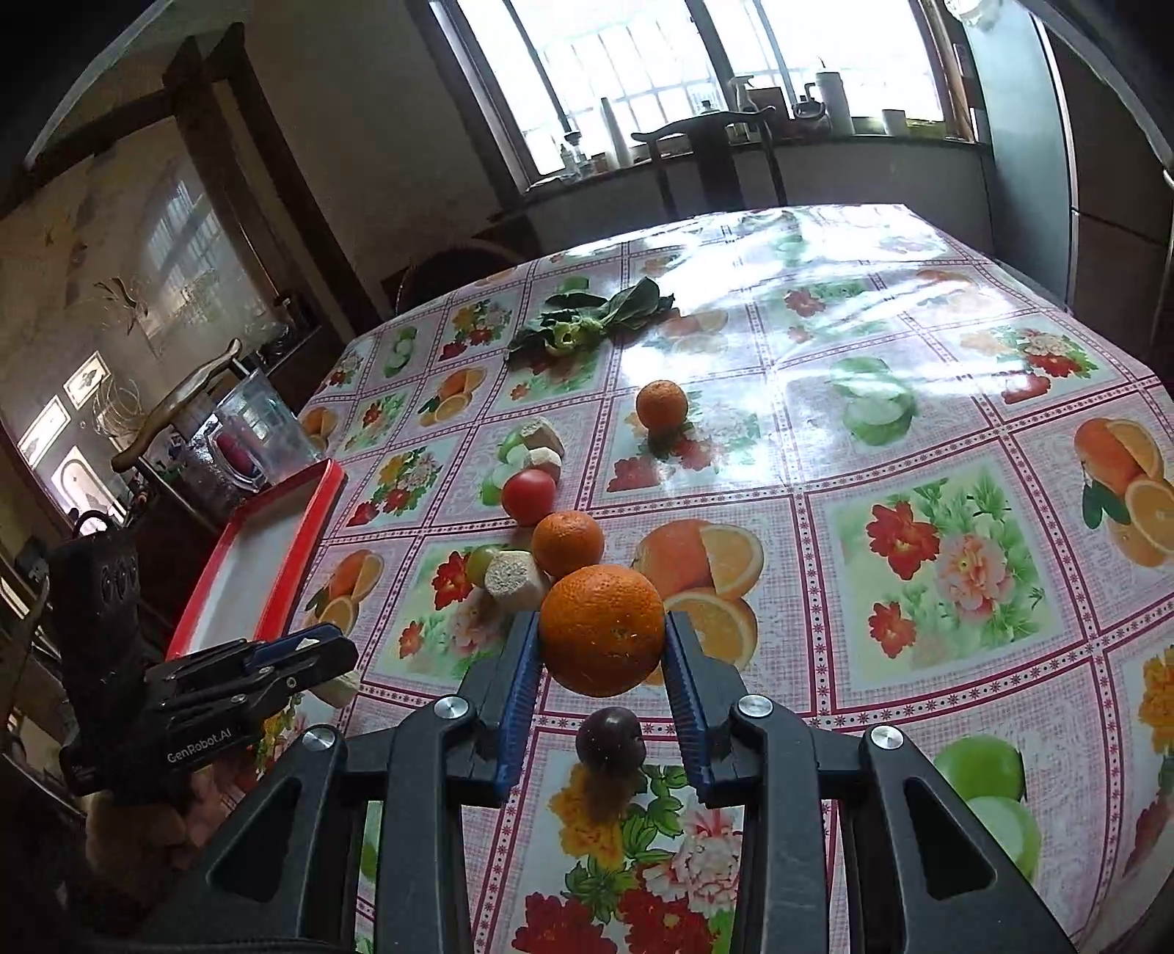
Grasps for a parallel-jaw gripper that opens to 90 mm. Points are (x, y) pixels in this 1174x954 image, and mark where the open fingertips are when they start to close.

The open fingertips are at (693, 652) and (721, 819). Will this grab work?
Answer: No

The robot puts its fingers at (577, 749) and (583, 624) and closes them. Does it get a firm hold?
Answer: No

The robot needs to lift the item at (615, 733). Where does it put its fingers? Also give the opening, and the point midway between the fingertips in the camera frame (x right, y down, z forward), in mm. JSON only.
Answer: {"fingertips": [[578, 790], [652, 696]], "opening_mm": 50, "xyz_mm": [7, 95, 162]}

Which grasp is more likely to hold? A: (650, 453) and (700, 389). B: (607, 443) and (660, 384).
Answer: A

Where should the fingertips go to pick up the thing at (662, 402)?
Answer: [[624, 427], [707, 409]]

